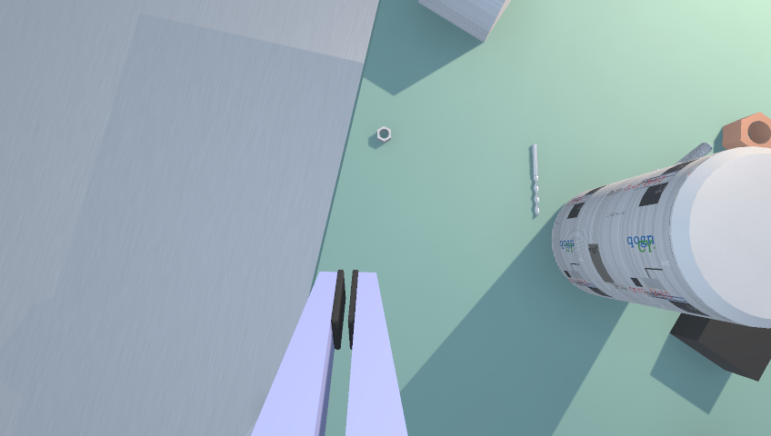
How distant is the nut at (384, 130) from the gripper fingertips? In centimeters, please. Just the number.
15.9

how far is the hand from the nut at (756, 132) at the finger tips
In centimeters, please. Just the number.
31.8

Does aligning the hand with the drill bit involve moving right? Answer yes or no.
Yes

